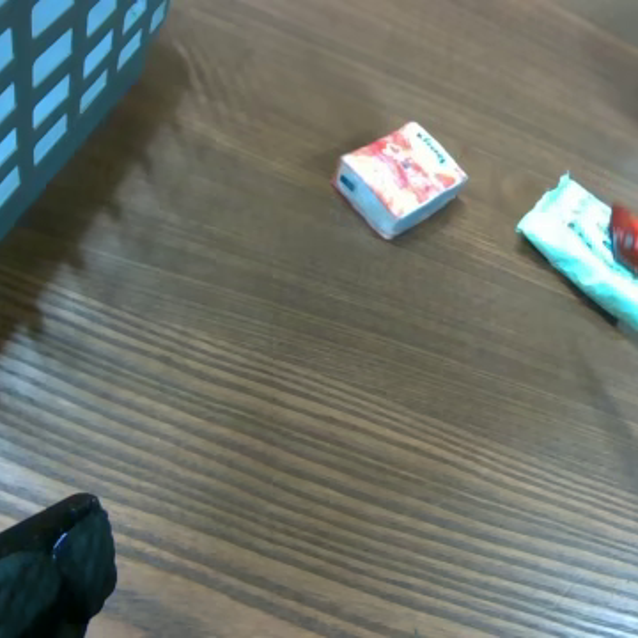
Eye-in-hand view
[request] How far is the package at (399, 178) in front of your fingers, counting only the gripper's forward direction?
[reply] Approximately 283 millimetres
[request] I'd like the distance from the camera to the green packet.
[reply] Approximately 386 millimetres
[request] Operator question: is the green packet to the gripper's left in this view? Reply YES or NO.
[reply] NO
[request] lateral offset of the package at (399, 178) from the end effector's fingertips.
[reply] 7 millimetres right
